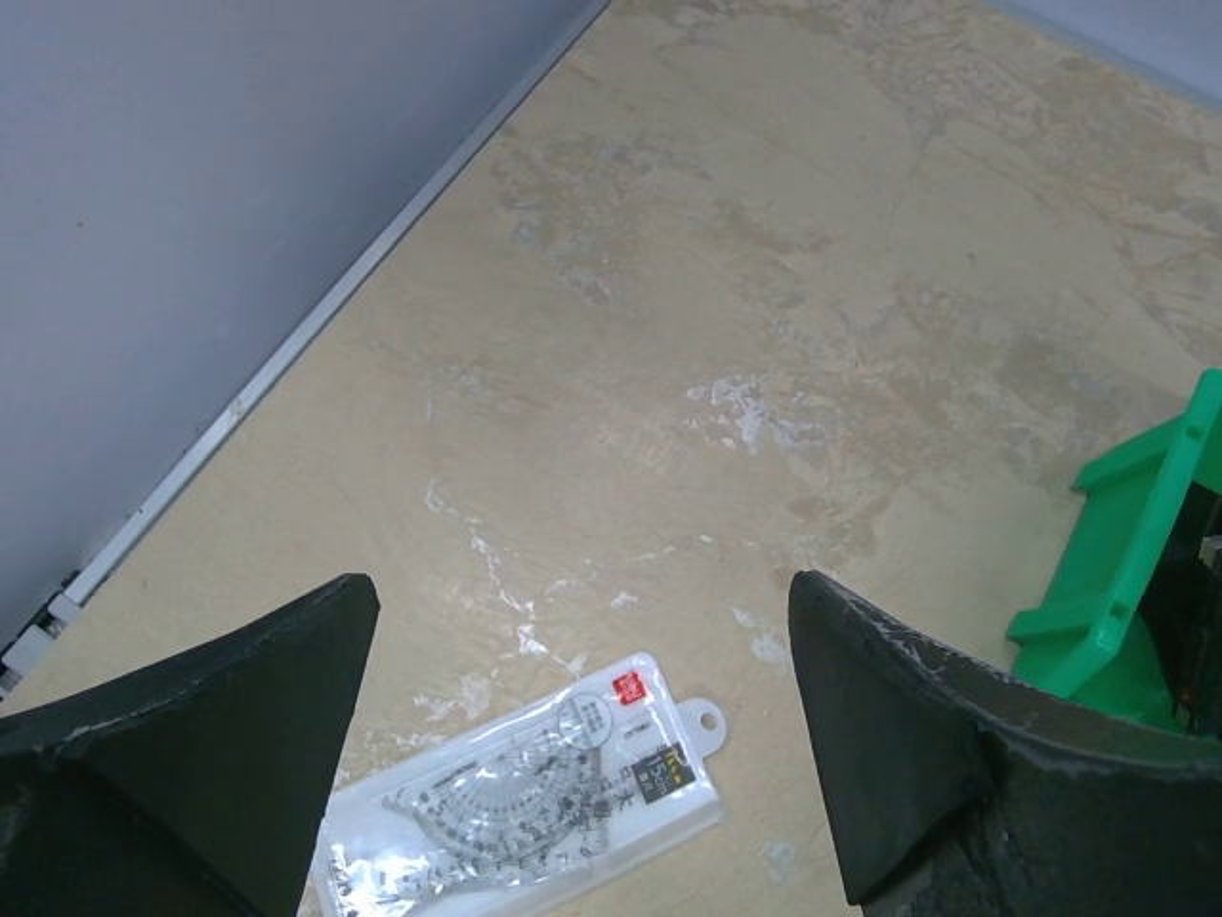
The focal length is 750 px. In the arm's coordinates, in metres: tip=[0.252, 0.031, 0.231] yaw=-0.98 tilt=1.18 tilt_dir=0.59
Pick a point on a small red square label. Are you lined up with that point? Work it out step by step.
Small red square label: at (631, 688)
Going straight down, the gripper lands at: (591, 673)
Offset right in the picture ≈ 0.018 m
Offset up in the picture ≈ -0.007 m
Picture right, in the arm's axes = (cos(yaw), sin(yaw)) = (cos(-0.98), sin(-0.98)) = (0.557, -0.830)
Picture up, in the arm's axes = (-sin(yaw), cos(yaw)) = (0.830, 0.557)
Move = offset right × picture right + offset up × picture up = 0.018 × (0.557, -0.830) + (-0.007) × (0.830, 0.557) = (0.004, -0.019) m
Goal = tip + move = (0.252, 0.031) + (0.004, -0.019) = (0.256, 0.012) m
Distance to move = √(0.004² + (-0.019)²) = 0.019 m
Lined up (within 0.02 m)? 0.019 < 0.02, so yes
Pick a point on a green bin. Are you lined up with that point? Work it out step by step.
Green bin: at (1083, 644)
Going straight down, the gripper lands at: (591, 673)
Offset right in the picture ≈ 0.196 m
Offset up in the picture ≈ 0.006 m
Picture right, in the arm's axes = (cos(yaw), sin(yaw)) = (cos(-0.98), sin(-0.98)) = (0.557, -0.830)
Picture up, in the arm's axes = (-sin(yaw), cos(yaw)) = (0.830, 0.557)
Move = offset right × picture right + offset up × picture up = 0.196 × (0.557, -0.830) + 0.006 × (0.830, 0.557) = (0.114, -0.159) m
Goal = tip + move = (0.252, 0.031) + (0.114, -0.159) = (0.366, -0.128) m
Distance to move = √(0.114² + (-0.159)²) = 0.196 m
Lined up (within 0.02 m)? 0.196 ≥ 0.02, so no
